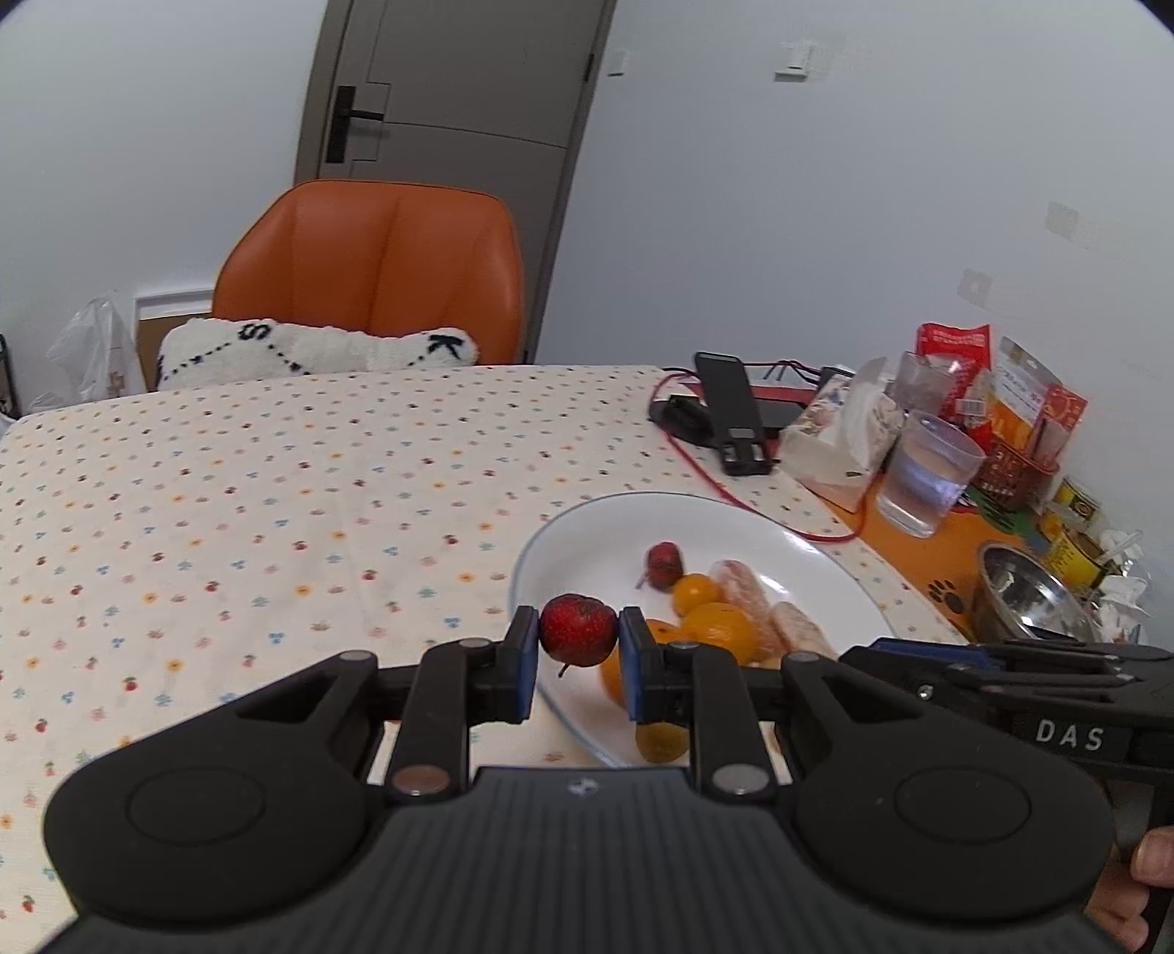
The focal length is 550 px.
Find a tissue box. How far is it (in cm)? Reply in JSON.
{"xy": [833, 448], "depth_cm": 43.2}
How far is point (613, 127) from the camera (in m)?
1.394
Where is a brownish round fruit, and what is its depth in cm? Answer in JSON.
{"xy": [695, 591], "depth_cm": 27.6}
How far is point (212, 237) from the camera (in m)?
1.179
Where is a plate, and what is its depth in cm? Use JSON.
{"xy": [593, 548], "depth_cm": 29.3}
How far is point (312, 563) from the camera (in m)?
0.267
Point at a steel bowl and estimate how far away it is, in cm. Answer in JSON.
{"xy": [1021, 601], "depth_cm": 34.2}
